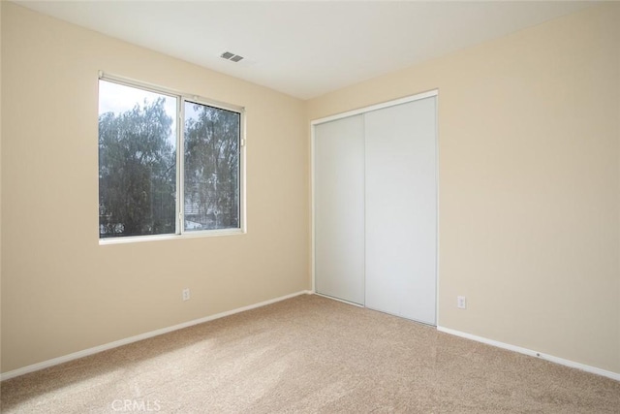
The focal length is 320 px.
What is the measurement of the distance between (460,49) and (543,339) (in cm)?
258

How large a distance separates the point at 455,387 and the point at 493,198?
5.13ft

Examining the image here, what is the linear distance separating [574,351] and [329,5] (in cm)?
312

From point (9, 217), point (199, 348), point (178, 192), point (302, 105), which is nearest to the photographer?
point (9, 217)

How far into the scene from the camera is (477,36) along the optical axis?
107 inches

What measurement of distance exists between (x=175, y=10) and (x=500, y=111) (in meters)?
2.72

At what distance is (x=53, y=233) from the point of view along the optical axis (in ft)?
7.96

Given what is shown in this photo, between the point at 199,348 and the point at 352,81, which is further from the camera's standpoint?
the point at 352,81

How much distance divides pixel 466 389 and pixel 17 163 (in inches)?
136

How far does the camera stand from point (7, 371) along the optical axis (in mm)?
2223

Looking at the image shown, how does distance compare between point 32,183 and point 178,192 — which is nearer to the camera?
point 32,183

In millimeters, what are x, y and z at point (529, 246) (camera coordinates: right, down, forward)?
(1781, 322, 2592)

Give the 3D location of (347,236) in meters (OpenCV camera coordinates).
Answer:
(0.47, 0.37, 4.01)

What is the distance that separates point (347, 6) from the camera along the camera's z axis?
7.58ft

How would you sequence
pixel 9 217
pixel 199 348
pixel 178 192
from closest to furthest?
1. pixel 9 217
2. pixel 199 348
3. pixel 178 192

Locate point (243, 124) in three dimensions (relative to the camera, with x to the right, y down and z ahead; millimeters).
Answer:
(-778, -965, 3742)

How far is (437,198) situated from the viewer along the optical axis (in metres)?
3.17

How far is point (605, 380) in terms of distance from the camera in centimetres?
220

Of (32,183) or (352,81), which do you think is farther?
(352,81)

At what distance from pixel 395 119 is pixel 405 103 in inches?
7.6

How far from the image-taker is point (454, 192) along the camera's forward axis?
119 inches

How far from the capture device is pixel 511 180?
2674mm

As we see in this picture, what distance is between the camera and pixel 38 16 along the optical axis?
236cm
